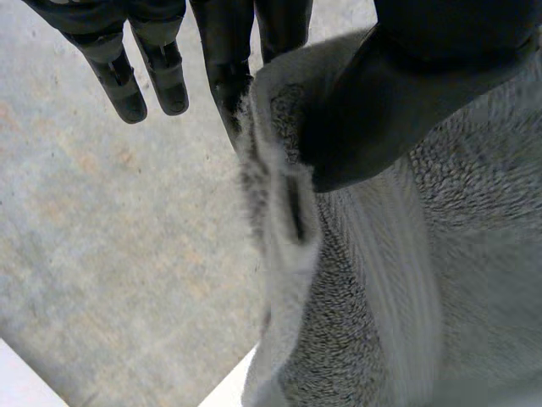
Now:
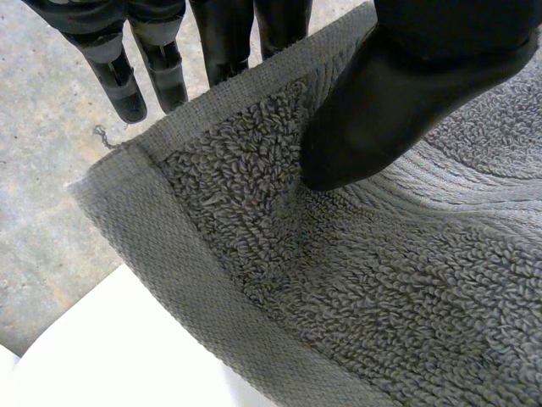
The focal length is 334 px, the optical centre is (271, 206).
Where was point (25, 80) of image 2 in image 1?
[151, 240]
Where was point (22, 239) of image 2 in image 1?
[144, 365]
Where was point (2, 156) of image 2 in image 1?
[134, 298]
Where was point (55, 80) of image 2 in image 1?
[170, 236]
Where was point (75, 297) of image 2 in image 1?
out of view
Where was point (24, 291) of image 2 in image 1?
out of view
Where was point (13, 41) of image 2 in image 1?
[145, 214]
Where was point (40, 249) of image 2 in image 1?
[156, 373]
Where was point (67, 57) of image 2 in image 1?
[179, 218]
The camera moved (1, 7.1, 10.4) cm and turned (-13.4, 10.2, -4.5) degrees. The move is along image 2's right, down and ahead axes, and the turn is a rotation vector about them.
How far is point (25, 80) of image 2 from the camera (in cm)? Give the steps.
Same point in image 1: (151, 240)
Lens distortion: small
With the camera's turn undone = (151, 240) rotated by (13.4, -10.2, 4.5) degrees = (78, 148)
Disparity in y = 148 - 80 = 68 px
Pixels from centre = 148 - 206 = -58 px
Depth = (focal length * move down - pixels from centre * move ahead) / disparity = (334 * 7.1 - (-58) * 10.4) / 68 = (2371.4 - (-603.2)) / 68 = 2974.6 / 68 = 43.7 cm
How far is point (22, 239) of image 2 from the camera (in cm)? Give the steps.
Same point in image 1: (144, 365)
Lens distortion: small
With the camera's turn undone = (144, 365) rotated by (13.4, -10.2, 4.5) degrees = (74, 274)
Disparity in x = 74 - 22 = 52 px
Pixels from centre = 74 - 271 = -197 px
Depth = (focal length * move right - pixels from centre * move ahead) / disparity = (334 * 1 - (-197) * 10.4) / 52 = (334 - (-2048.8)) / 52 = 2382.8 / 52 = 45.8 cm
